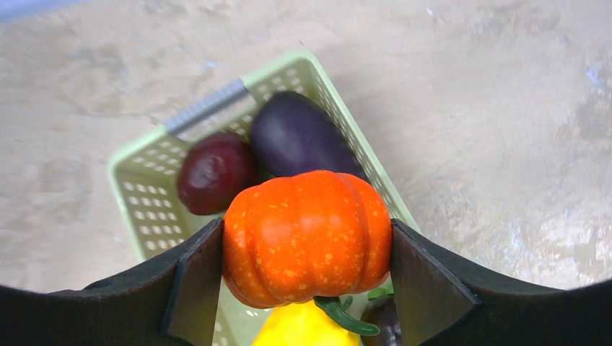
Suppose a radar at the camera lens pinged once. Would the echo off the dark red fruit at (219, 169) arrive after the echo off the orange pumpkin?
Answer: yes
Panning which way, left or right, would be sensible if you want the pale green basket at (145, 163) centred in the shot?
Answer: left
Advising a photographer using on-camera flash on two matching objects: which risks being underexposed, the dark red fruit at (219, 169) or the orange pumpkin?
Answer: the dark red fruit
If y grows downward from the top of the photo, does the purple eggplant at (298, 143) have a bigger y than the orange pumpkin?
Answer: no
